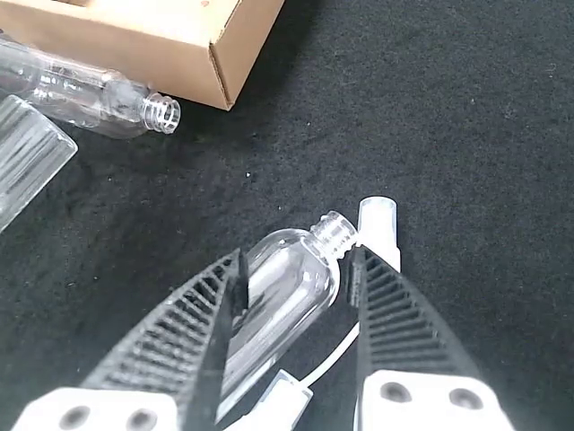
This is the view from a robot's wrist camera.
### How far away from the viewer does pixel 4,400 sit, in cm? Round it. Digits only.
18

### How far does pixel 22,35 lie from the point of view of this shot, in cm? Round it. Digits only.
23

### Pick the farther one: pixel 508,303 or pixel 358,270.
pixel 508,303

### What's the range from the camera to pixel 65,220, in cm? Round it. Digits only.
21

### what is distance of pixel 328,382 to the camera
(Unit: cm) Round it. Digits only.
17

